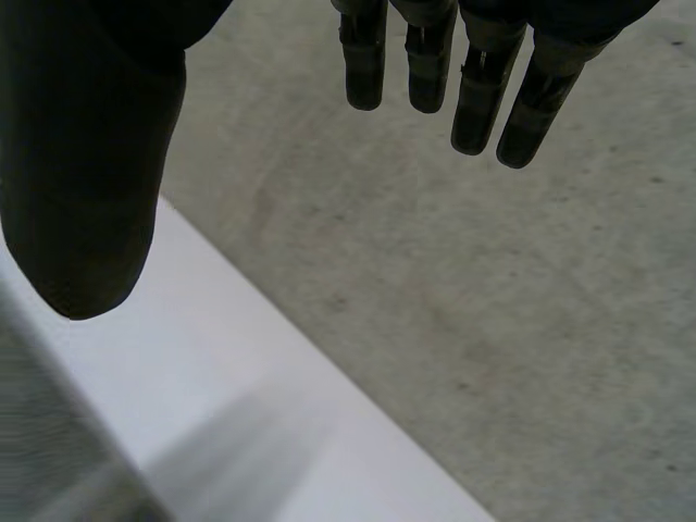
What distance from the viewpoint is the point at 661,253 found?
0.485m

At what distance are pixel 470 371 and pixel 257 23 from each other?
0.573 m

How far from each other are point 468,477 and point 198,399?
1.292 ft

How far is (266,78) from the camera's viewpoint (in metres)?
0.620

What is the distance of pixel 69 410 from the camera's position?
1.002 ft

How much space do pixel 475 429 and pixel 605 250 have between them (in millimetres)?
281

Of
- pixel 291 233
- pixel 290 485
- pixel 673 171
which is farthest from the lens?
pixel 291 233

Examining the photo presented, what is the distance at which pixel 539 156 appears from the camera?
51.6 cm

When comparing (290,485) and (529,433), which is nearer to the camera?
(290,485)

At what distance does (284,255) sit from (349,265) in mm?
102

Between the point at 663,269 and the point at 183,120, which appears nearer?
the point at 663,269

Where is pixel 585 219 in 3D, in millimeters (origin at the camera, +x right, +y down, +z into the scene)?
(288, -46, 507)

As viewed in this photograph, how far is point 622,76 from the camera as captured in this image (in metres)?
0.481

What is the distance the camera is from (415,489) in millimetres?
511

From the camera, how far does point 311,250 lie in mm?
623

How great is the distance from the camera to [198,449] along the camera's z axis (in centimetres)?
35.6

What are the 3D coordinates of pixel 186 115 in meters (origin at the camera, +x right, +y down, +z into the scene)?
(-0.247, -0.222, 0.669)

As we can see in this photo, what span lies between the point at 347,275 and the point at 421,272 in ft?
0.343

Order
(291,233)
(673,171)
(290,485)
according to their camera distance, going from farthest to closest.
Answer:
(291,233), (673,171), (290,485)

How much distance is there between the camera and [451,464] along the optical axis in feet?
1.926

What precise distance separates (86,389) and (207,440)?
0.106m

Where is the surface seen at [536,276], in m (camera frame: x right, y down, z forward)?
(0.239, 0.024, 0.530)

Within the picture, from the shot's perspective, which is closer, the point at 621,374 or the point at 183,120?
the point at 621,374
